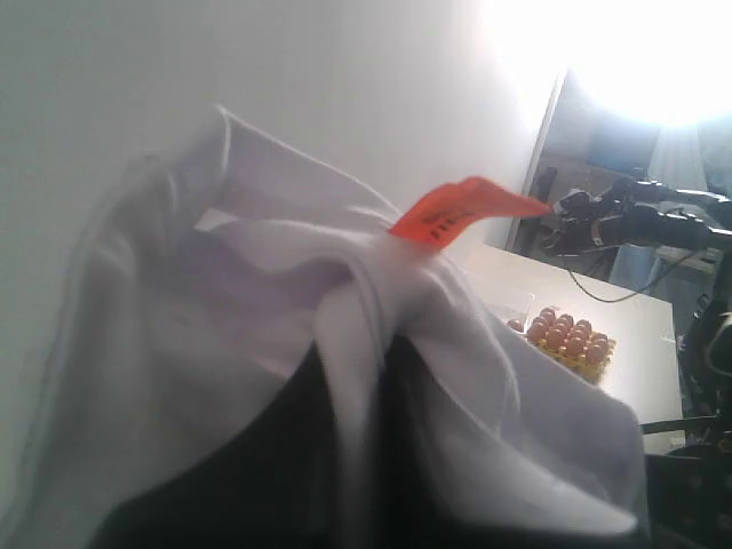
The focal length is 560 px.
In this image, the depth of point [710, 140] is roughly 356.9 cm.
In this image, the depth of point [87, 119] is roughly 46.7 cm.
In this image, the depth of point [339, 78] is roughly 80.4 cm.
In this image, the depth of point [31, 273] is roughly 46.9 cm.
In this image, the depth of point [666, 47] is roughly 309.7 cm.
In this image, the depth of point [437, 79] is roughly 114.7 cm.
